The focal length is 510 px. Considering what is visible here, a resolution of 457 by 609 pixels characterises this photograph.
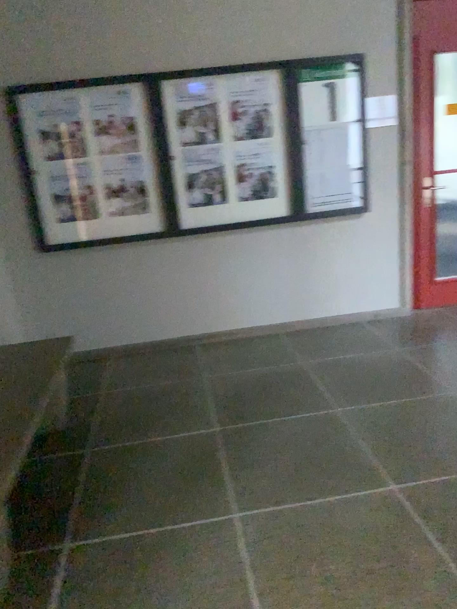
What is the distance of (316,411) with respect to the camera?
2793mm

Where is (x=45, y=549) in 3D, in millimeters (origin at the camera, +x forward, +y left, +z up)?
(1965, 707, -977)

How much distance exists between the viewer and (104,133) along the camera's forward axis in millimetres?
3549

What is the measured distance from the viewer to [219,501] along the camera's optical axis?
2.14m

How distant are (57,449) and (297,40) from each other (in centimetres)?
311

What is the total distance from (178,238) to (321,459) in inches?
81.9

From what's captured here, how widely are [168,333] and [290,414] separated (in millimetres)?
1498

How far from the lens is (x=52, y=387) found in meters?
2.95

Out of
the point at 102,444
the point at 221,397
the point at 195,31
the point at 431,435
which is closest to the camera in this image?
the point at 431,435

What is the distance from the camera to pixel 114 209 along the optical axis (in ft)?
12.1

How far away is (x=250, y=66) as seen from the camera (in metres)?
3.59

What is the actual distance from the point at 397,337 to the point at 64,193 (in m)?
2.62

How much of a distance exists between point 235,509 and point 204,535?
18 cm

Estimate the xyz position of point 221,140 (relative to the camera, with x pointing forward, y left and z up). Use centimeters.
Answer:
(369, 4, 115)

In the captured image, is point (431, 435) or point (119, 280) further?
point (119, 280)

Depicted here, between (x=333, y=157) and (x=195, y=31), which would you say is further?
(x=333, y=157)

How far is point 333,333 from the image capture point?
3904 mm

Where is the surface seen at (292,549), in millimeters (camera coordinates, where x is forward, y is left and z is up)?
(1854, -239, -922)

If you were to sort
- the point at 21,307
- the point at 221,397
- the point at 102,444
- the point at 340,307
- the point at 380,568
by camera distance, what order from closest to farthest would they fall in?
the point at 380,568
the point at 102,444
the point at 221,397
the point at 21,307
the point at 340,307

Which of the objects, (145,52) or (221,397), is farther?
(145,52)

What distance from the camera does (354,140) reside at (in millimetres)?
3836

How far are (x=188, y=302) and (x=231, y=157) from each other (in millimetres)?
1149

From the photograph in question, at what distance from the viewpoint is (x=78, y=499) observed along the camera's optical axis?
88.2 inches
